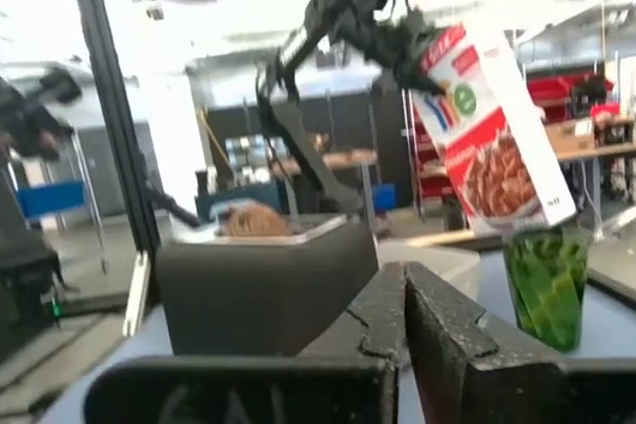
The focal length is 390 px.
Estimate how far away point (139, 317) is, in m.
0.655
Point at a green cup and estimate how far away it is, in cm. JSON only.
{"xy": [546, 254], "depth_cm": 42.3}
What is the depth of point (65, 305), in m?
0.748
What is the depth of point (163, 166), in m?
4.725
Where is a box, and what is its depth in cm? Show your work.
Location: (479, 119)
Edge pixels: (446, 149), (537, 111)
Size in the image = sqrt((537 - 446)**2 + (149 - 111)**2) = 99 px
Real size ~ 15.7 cm
Distance from the camera = focal length * real size / size in the image = 390 * 15.7 / 99 = 61.8 cm
